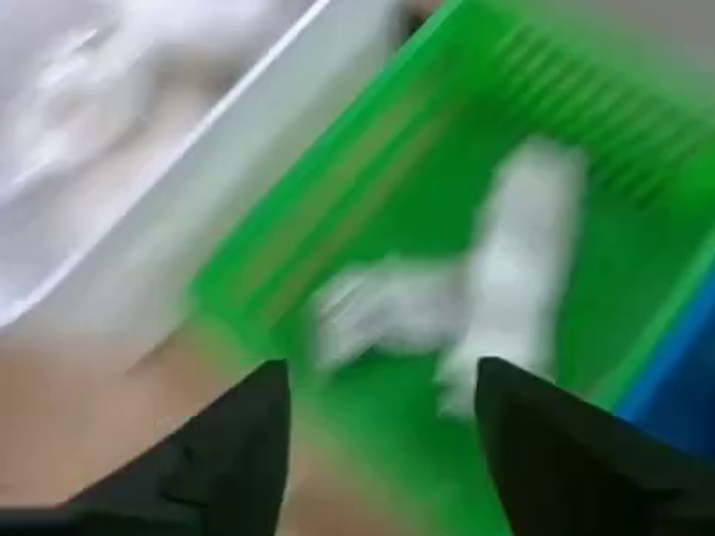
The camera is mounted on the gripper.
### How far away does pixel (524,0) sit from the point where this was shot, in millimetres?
190 mm.

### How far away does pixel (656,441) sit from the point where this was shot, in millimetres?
73 mm.

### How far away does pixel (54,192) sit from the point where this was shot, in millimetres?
226 mm.

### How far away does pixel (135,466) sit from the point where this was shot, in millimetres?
64 mm.

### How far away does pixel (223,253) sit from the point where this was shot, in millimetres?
172 mm.

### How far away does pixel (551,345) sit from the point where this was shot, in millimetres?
203 mm.

